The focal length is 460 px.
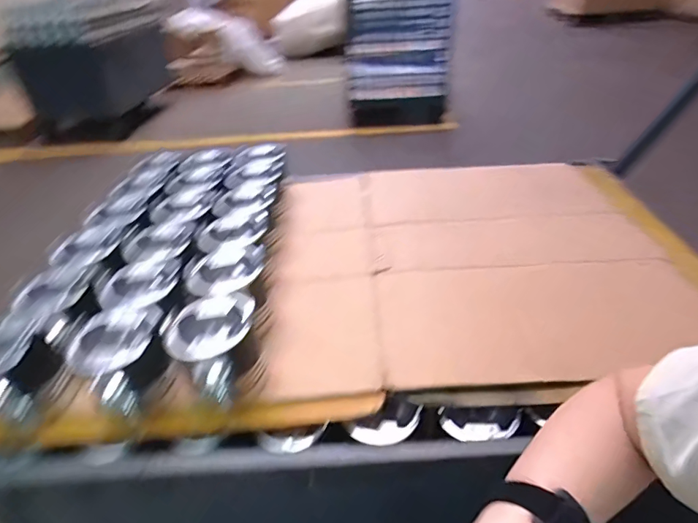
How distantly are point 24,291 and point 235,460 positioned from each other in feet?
1.204

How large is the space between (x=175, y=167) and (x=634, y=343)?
0.881 meters

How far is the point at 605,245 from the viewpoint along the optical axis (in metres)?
0.774

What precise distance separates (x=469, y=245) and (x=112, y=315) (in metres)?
0.556

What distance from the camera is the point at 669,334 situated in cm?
67.8

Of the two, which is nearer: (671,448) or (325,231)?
(671,448)

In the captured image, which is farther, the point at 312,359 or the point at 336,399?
the point at 312,359

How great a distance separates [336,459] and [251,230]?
1.283ft

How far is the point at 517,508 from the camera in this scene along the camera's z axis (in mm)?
300

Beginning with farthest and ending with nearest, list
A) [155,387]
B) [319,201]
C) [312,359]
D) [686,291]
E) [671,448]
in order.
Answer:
1. [319,201]
2. [686,291]
3. [312,359]
4. [155,387]
5. [671,448]

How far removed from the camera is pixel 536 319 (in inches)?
28.05

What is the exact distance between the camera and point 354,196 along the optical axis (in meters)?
1.030

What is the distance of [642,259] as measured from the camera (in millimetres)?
761

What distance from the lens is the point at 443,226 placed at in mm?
876

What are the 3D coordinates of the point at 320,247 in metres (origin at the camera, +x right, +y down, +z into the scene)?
(-0.052, -0.024, 0.831)

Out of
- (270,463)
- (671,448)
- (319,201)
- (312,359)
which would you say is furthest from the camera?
(319,201)

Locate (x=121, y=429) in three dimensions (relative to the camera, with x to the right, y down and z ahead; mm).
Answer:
(-268, 197, 542)

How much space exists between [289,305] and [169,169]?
1.447 ft

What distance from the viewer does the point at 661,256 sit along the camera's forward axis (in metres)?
0.765

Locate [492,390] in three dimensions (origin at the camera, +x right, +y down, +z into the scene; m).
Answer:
(0.173, 0.156, 0.557)

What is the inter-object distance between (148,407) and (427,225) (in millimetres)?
557

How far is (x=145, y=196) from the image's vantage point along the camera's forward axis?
0.872 metres

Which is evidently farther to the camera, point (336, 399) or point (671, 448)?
point (336, 399)
